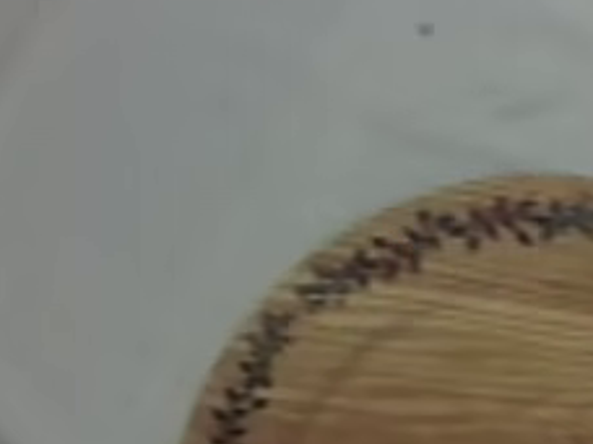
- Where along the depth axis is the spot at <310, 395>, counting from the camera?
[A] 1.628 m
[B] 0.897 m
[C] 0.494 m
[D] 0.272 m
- C
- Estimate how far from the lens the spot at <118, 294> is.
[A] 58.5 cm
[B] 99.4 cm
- A
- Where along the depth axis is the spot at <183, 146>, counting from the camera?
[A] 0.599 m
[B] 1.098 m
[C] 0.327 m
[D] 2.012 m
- A
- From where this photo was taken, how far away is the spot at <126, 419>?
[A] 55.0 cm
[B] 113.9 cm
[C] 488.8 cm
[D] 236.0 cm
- A
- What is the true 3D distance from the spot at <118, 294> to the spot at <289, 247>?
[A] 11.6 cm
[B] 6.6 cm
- A
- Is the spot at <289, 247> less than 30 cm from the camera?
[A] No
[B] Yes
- A
